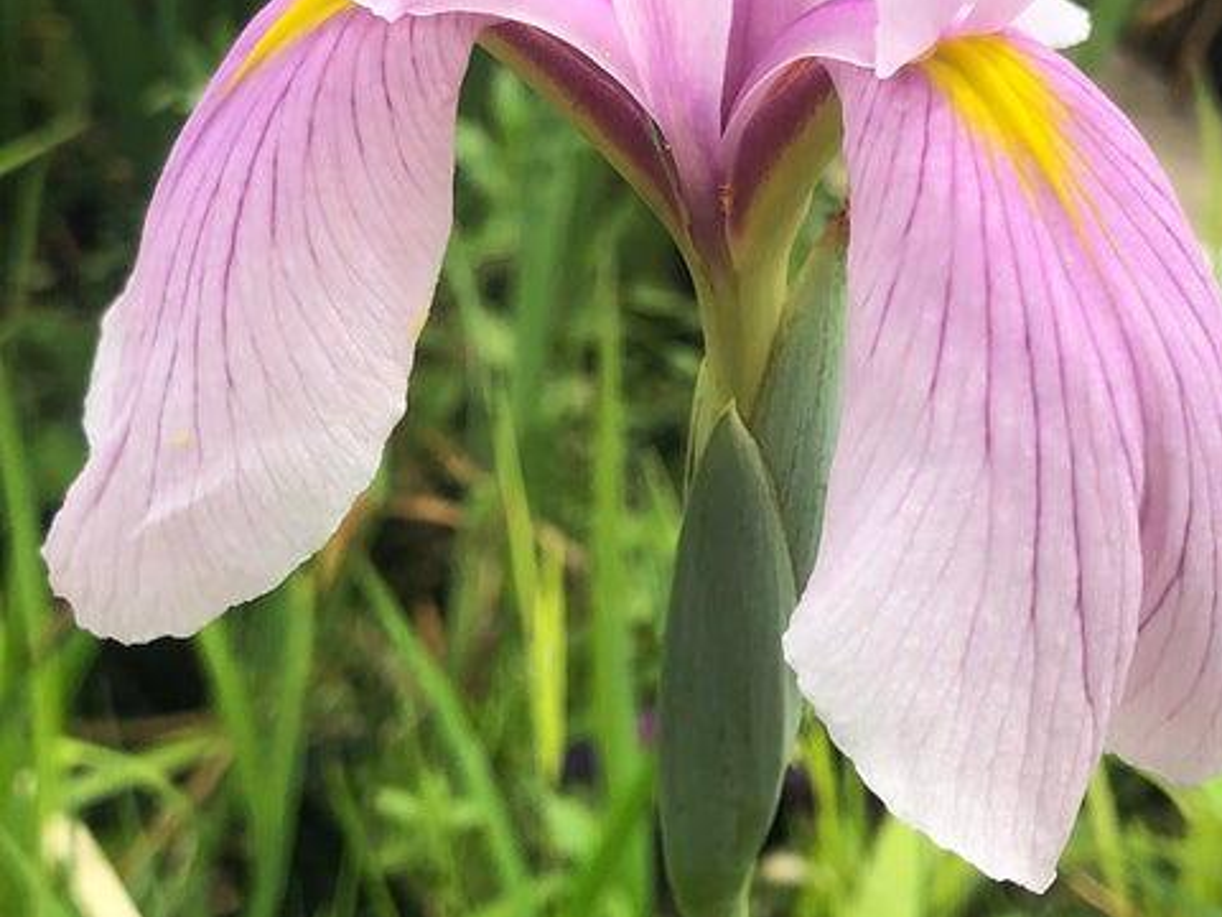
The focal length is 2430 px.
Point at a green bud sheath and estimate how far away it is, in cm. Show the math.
Pixel: (721, 671)
Endpoints: (706, 905), (731, 406)
Size in the image = √((731 − 706)² + (905 − 406)²) = 500 px
Actual size ≈ 4.9 cm
Depth = focal length × actual size / size in the image = 2430 × 4.9 / 500 = 23.8 cm
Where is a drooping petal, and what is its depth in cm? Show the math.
Pixel: (1039, 475)
Endpoints: (994, 39), (1047, 880)
Size in the image = √((1047 − 994)² + (880 − 39)²) = 843 px
Actual size ≈ 7.4 cm
Depth = focal length × actual size / size in the image = 2430 × 7.4 / 843 = 21.3 cm
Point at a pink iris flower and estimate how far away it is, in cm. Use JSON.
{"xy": [729, 100], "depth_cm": 24.7}
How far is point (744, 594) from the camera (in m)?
0.236
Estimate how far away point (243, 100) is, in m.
0.241
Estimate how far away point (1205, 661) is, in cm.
22.1
